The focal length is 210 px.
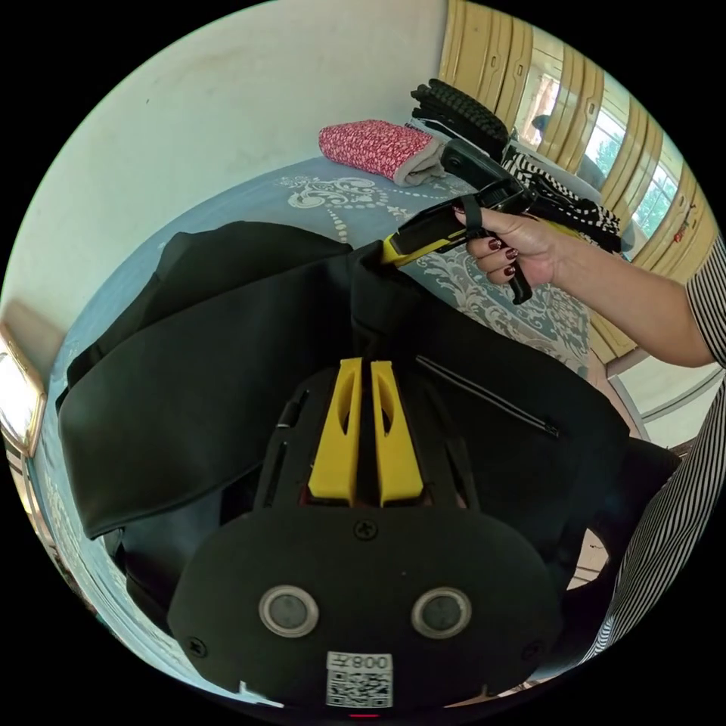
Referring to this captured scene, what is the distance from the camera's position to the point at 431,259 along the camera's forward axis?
35.2 cm

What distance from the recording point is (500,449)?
0.213 meters

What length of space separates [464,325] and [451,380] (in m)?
0.088

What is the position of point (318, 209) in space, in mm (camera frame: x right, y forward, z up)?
(-114, 420, 388)

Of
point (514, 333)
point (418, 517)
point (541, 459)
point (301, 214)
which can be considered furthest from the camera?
point (301, 214)

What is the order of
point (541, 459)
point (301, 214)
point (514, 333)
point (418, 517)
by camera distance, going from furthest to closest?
point (301, 214), point (514, 333), point (541, 459), point (418, 517)

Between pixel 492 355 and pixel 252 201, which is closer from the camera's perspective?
pixel 492 355

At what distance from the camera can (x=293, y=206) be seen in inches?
16.76

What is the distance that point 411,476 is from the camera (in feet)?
0.214

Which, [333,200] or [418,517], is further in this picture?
[333,200]

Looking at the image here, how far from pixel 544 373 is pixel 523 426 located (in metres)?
0.088

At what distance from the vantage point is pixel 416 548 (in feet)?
0.137

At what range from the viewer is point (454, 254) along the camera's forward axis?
0.367m

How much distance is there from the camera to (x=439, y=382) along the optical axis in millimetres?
248

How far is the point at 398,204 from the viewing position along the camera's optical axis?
1.473ft

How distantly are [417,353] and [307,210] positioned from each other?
1.461 feet

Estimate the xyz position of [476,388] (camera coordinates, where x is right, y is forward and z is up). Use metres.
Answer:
(0.140, 0.245, -0.024)

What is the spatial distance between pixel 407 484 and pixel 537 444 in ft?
0.876

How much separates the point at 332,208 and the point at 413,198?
240mm

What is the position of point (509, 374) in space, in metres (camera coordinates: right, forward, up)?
(0.196, 0.249, -0.007)

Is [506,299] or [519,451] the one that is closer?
[519,451]

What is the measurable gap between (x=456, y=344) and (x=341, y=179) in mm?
649

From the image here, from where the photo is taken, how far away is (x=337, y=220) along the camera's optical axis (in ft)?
1.307
